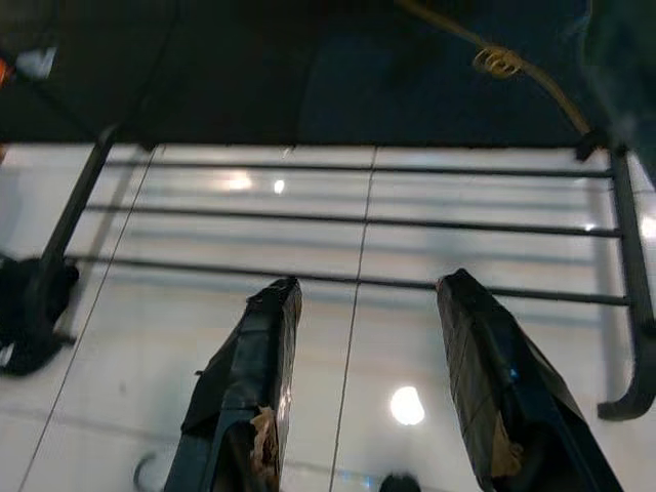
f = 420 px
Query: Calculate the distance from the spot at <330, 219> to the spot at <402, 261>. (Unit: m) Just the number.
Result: 0.167
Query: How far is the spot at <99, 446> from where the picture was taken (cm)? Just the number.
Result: 75.3
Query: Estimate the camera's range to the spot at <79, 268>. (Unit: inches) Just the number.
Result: 35.1
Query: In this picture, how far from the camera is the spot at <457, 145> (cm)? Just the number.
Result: 84.5
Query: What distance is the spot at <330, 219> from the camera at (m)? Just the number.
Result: 0.830
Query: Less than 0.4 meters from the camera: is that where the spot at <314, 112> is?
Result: No.
